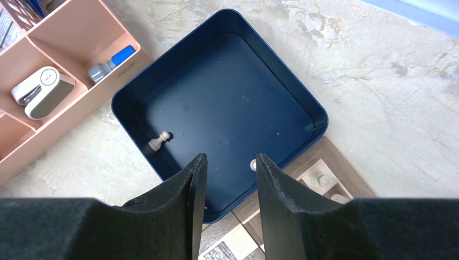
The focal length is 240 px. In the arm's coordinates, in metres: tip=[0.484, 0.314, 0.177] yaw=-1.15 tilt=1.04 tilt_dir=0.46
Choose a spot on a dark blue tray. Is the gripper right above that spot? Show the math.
Dark blue tray: at (218, 94)
Going straight down, the gripper lands at: (239, 163)
Gap right in the picture: about -0.028 m
Gap up in the picture: about 0.091 m
Picture right, in the arm's axes = (cos(yaw), sin(yaw)) = (cos(-1.15), sin(-1.15)) = (0.408, -0.913)
Picture up, in the arm's axes = (-sin(yaw), cos(yaw)) = (0.913, 0.408)
Move = gap right * picture right + gap up * picture up = -0.028 * (0.408, -0.913) + 0.091 * (0.913, 0.408) = (0.072, 0.063) m
Goal = tip + move = (0.484, 0.314) + (0.072, 0.063) = (0.556, 0.377) m
Length of the move = sqrt(0.072^2 + 0.063^2) = 0.096 m
Lined up (within 0.02 m)? 0.096 >= 0.02, so no
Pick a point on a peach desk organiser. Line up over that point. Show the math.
Peach desk organiser: at (78, 36)
Going straight down, the gripper lands at: (239, 163)
Gap right in the picture: about -0.192 m
Gap up in the picture: about 0.149 m
Picture right, in the arm's axes = (cos(yaw), sin(yaw)) = (cos(-1.15), sin(-1.15)) = (0.408, -0.913)
Picture up, in the arm's axes = (-sin(yaw), cos(yaw)) = (0.913, 0.408)
Move = gap right * picture right + gap up * picture up = -0.192 * (0.408, -0.913) + 0.149 * (0.913, 0.408) = (0.058, 0.236) m
Goal = tip + move = (0.484, 0.314) + (0.058, 0.236) = (0.542, 0.550) m
Length of the move = sqrt(0.058^2 + 0.236^2) = 0.243 m
Already lined up (within 0.02 m)? 0.243 >= 0.02, so no
